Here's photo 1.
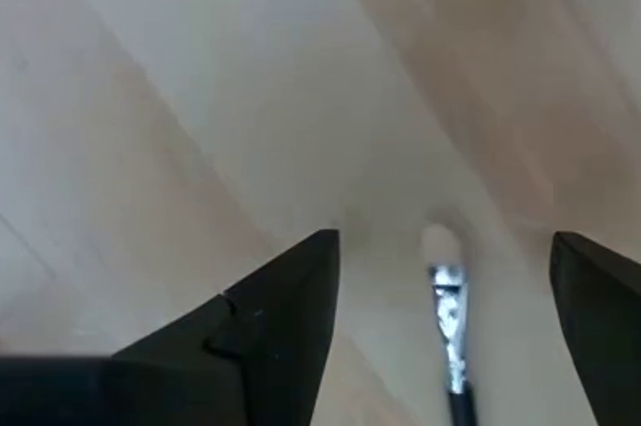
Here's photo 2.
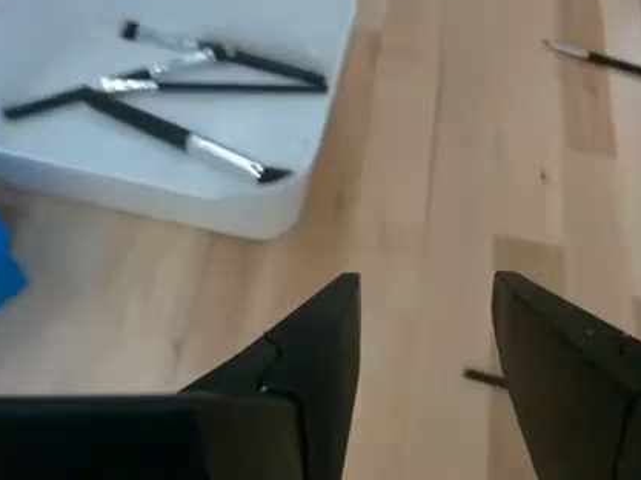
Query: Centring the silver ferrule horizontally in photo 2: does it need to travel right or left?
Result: Right.
